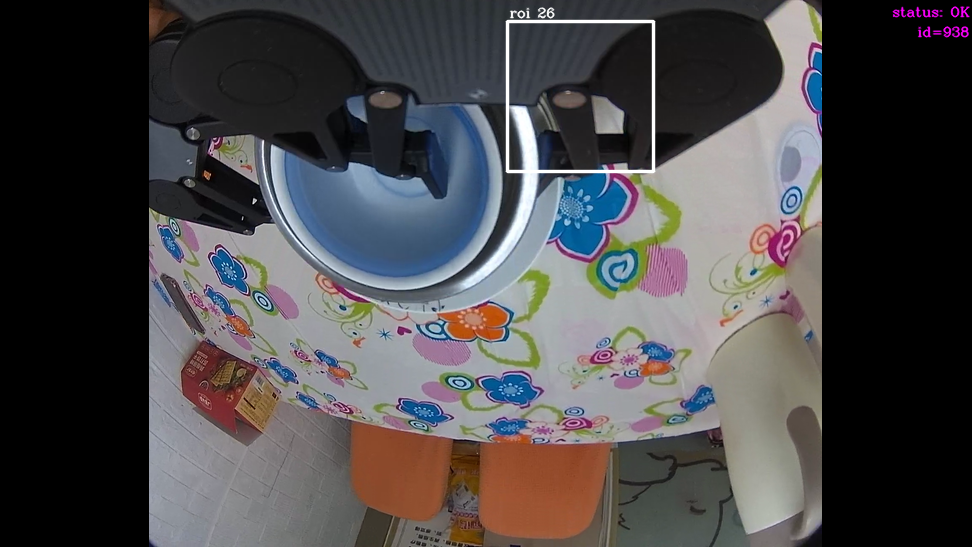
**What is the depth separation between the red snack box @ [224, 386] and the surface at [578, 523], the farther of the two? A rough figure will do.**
~6 inches

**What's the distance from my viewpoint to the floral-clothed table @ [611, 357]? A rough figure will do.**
~11 inches

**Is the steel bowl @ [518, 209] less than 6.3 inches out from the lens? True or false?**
True

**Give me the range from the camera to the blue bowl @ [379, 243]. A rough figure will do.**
~6 inches

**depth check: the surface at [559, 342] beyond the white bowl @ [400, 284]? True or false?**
True

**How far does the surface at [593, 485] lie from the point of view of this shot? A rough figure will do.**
~26 inches

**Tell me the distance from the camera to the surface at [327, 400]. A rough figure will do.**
~20 inches

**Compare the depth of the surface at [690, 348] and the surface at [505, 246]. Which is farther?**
The surface at [690, 348]

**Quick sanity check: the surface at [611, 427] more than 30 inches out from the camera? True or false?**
False

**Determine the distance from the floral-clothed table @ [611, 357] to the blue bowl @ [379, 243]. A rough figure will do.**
~10 inches

